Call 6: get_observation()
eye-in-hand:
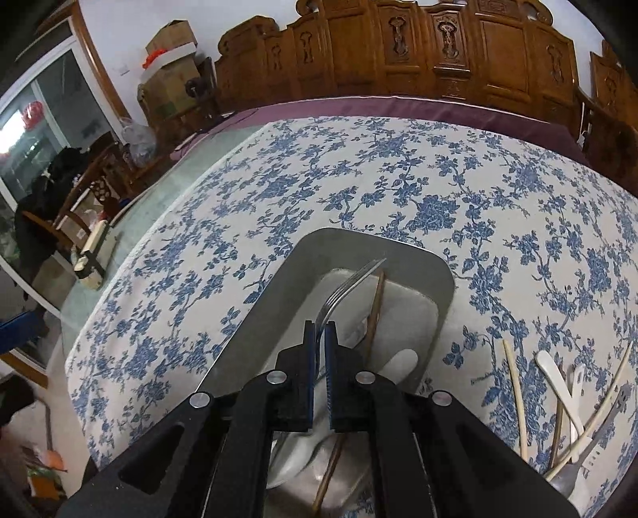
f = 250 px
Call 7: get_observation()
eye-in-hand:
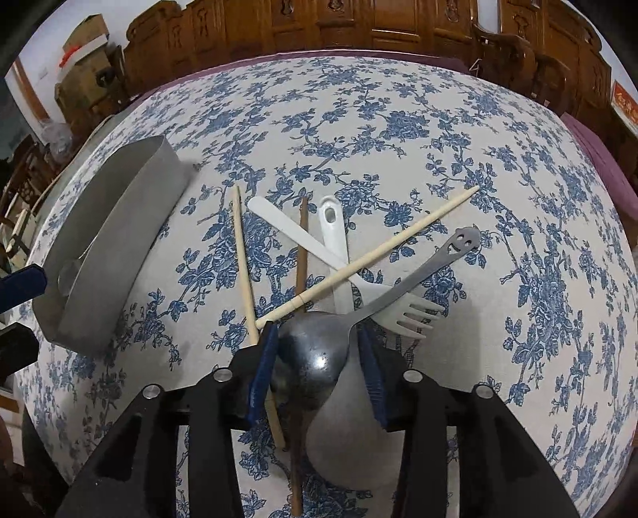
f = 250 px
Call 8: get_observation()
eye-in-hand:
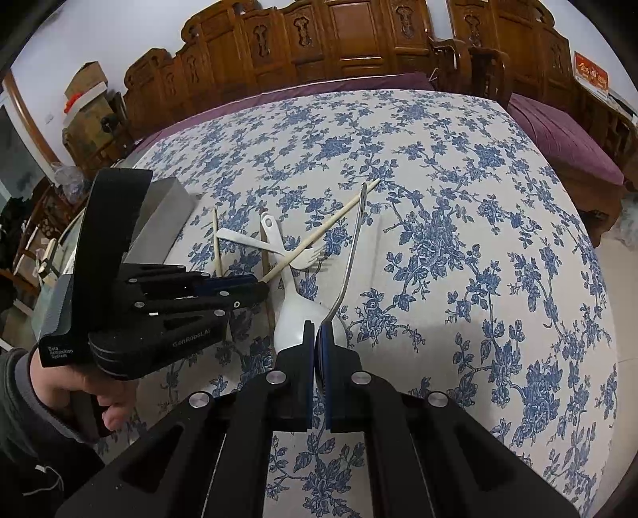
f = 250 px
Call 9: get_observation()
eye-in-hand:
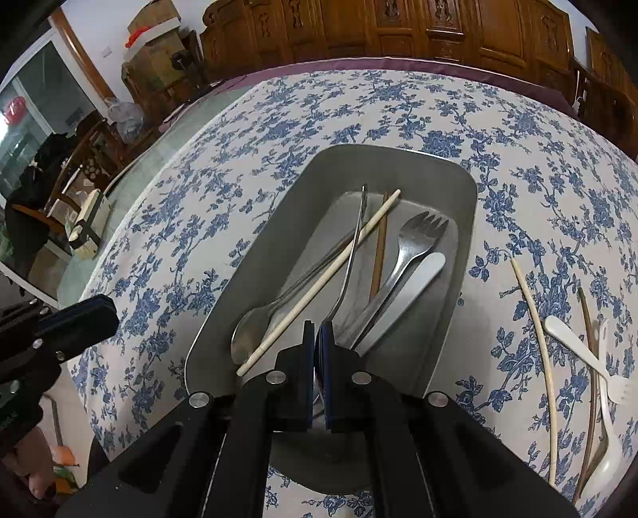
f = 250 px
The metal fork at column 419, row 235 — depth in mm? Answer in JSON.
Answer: {"answer_mm": 167}
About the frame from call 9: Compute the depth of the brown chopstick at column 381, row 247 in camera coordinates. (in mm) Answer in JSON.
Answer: {"answer_mm": 182}
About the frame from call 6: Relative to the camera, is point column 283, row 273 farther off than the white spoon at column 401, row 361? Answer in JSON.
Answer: {"answer": true}
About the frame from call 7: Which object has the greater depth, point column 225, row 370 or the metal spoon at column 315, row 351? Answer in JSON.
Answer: {"answer": "metal spoon at column 315, row 351"}
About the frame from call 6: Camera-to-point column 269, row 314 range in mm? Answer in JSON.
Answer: {"answer_mm": 187}
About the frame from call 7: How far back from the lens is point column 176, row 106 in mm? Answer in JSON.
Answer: {"answer_mm": 352}
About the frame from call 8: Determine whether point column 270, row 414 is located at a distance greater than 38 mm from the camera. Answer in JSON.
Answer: {"answer": true}
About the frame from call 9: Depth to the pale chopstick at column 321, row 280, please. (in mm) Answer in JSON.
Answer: {"answer_mm": 179}
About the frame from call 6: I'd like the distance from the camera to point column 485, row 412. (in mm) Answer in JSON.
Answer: {"answer_mm": 124}
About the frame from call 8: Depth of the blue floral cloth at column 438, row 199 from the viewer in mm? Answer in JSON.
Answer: {"answer_mm": 236}
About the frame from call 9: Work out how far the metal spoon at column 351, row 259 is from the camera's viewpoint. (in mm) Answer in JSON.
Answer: {"answer_mm": 181}
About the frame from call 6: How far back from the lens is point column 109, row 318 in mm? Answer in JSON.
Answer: {"answer_mm": 295}
